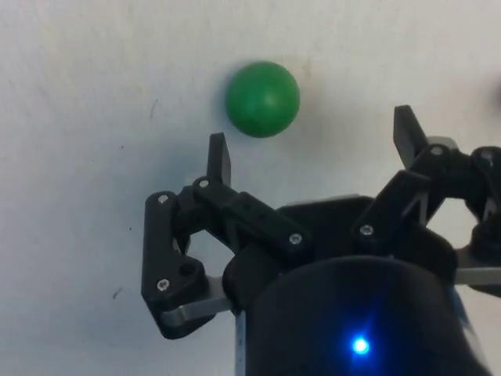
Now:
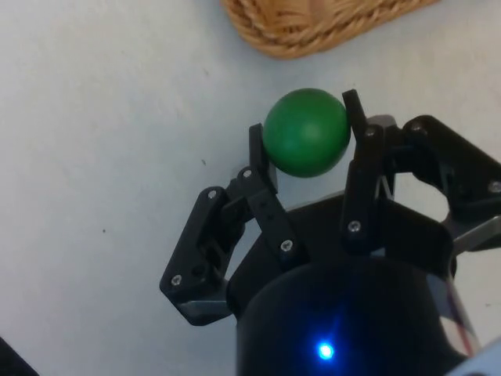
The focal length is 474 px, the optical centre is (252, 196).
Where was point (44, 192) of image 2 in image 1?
out of view
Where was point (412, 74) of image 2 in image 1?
out of view
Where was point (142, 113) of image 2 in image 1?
out of view
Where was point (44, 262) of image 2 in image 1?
out of view
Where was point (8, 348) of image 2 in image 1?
out of view
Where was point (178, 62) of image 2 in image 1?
out of view
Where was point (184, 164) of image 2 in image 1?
out of view
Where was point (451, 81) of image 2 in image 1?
out of view
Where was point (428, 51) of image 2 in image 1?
out of view
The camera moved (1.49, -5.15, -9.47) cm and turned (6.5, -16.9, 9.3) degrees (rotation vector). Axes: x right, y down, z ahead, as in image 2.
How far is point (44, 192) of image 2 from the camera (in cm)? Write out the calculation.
Match in image 1: out of view, so can't triangulate
Estimated depth ≈ 39.3 cm
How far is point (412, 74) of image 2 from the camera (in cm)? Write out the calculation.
Match in image 1: out of view, so can't triangulate
Estimated depth ≈ 32.1 cm
